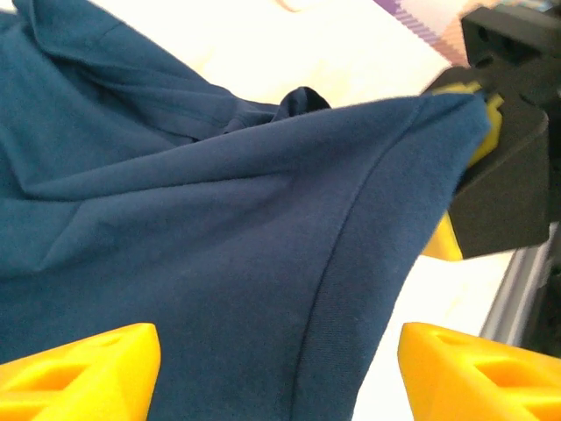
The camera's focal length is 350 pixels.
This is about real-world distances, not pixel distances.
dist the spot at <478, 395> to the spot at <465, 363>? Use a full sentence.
Taking depth into account, the spot at <478, 395> and the spot at <465, 363> are 0.8 centimeters apart.
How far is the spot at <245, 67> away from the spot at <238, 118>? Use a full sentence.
Taking depth into account, the spot at <245, 67> and the spot at <238, 118> are 11.6 centimeters apart.
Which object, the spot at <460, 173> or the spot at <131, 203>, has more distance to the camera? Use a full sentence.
Of the spot at <460, 173> and the spot at <131, 203>, the more distant from the viewpoint is the spot at <131, 203>.
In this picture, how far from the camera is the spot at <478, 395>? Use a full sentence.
The range from the camera to the spot at <478, 395> is 5.9 centimeters.
